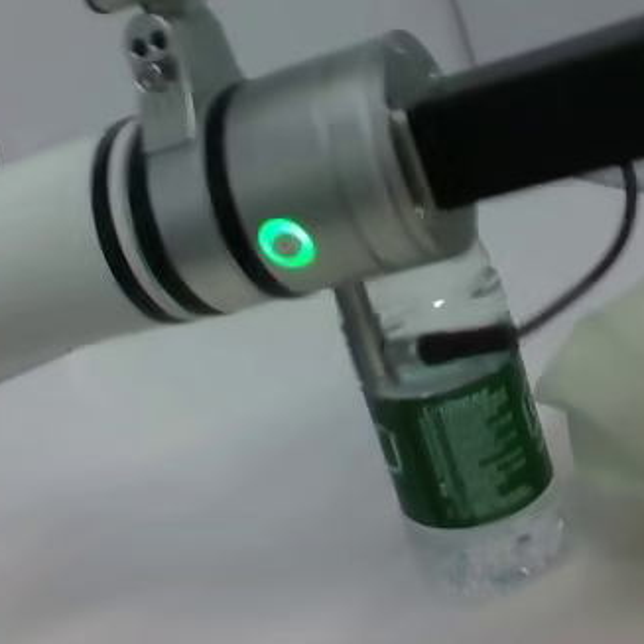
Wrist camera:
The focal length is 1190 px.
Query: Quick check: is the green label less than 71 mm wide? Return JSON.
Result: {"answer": true}
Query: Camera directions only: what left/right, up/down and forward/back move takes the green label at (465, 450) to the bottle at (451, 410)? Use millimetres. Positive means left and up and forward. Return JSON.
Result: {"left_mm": 5, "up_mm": 14, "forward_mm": -4}
